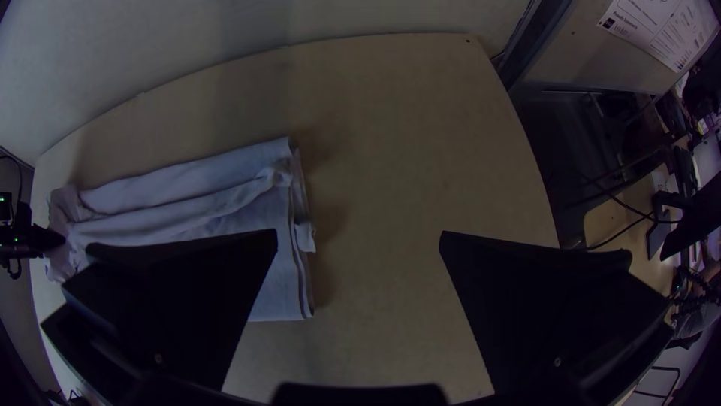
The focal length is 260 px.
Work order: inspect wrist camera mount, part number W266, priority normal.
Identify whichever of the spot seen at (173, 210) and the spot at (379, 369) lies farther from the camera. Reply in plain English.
The spot seen at (173, 210), by depth.

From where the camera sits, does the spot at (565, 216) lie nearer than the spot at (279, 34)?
no

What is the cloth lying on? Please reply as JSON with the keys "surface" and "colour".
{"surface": "flat tabletop", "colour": "beige"}

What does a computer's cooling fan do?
It moves air through the computer to carry heat away from its parts.

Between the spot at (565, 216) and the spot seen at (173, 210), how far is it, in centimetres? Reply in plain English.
~168.2 cm

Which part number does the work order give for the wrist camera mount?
Part number W266

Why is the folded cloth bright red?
The folded cloth isn't red; it's a pale, whitish grey-blue.

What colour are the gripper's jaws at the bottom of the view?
The gripper's jaws are black.

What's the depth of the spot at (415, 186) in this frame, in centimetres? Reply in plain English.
It's roughly 27.5 cm from the lens.

